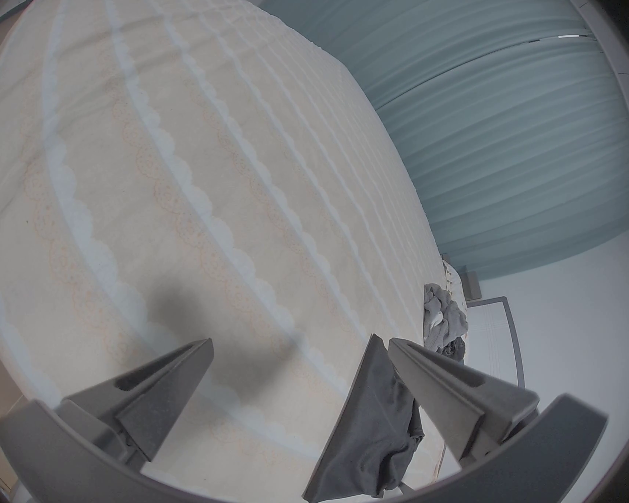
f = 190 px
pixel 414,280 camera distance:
0.501 meters
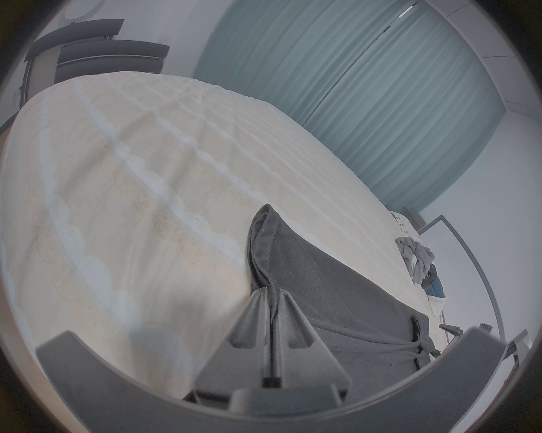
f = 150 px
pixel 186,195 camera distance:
0.116 meters
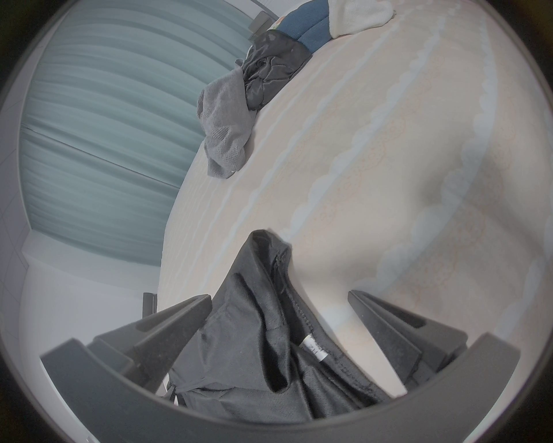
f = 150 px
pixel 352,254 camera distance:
0.088 meters
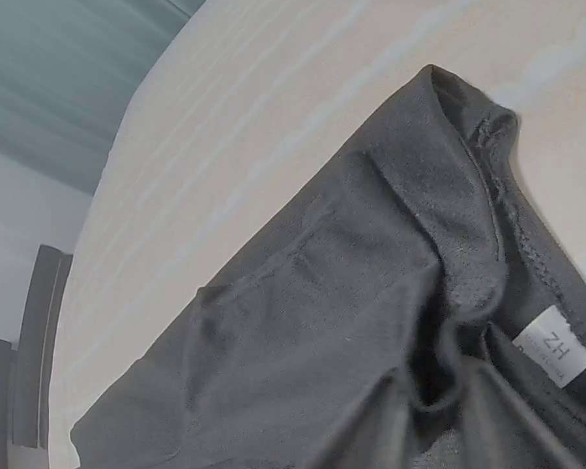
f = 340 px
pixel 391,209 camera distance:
0.141 meters
